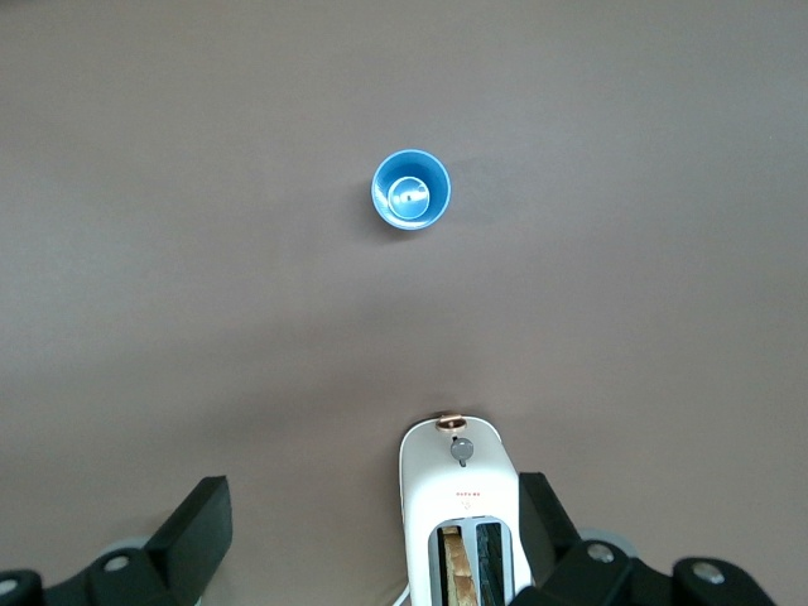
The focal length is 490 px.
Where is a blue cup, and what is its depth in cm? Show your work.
Pixel: (410, 186)
Endpoints: (371, 189), (450, 189)
Span in the image = 450 - 371 = 79 px
Real span ≈ 8.6 cm
Distance from the camera = focal length × real span / span in the image = 490 × 8.6 / 79 = 53.3 cm
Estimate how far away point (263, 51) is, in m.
0.593
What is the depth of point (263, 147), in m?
0.609
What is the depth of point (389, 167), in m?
0.530
